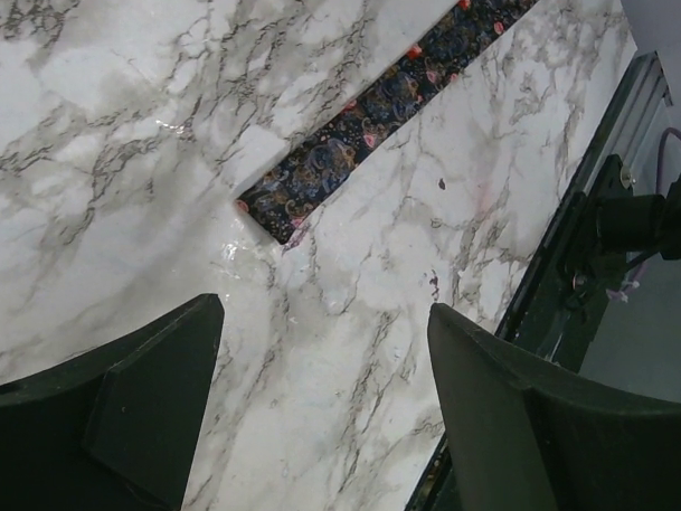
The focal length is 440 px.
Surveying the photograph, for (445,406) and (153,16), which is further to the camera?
(153,16)

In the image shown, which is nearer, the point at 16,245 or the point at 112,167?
the point at 16,245

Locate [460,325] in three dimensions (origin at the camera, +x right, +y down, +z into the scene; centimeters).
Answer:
(3.1, 1.8, 11.3)

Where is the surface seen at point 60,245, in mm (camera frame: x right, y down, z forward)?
(-129, -5, 200)

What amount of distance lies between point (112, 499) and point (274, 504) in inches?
8.25

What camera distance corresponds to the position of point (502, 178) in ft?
1.347

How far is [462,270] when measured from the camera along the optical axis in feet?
1.221

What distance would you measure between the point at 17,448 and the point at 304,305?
222 millimetres

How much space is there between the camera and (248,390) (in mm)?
254

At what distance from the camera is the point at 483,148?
1.291 ft

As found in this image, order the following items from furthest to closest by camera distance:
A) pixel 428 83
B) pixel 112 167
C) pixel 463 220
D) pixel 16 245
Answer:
pixel 463 220, pixel 428 83, pixel 112 167, pixel 16 245

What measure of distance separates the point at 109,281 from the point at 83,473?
159 millimetres

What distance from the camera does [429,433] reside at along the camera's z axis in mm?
346

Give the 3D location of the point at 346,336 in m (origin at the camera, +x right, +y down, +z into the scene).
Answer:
(0.004, 0.055, 0.298)

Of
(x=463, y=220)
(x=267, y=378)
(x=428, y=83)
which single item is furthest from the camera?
(x=463, y=220)

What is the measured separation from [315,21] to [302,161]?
0.102m

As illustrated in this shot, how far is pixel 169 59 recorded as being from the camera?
230mm

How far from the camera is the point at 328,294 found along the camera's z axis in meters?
0.289

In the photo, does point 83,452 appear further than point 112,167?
No

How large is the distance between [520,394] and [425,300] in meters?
0.275

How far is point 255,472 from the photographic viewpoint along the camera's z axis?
0.839 feet

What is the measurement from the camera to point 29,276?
0.630 feet
